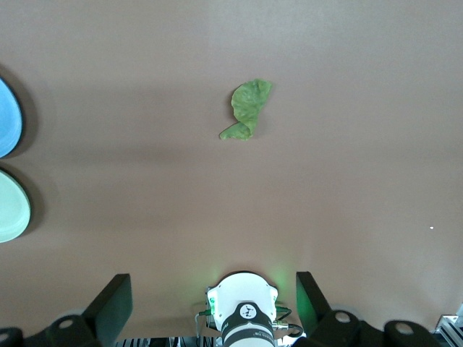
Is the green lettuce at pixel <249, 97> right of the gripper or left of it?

Should be right.

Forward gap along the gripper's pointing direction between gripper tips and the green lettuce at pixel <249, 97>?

396 mm.

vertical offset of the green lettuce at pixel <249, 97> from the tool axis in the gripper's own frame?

Shift 164 mm up.

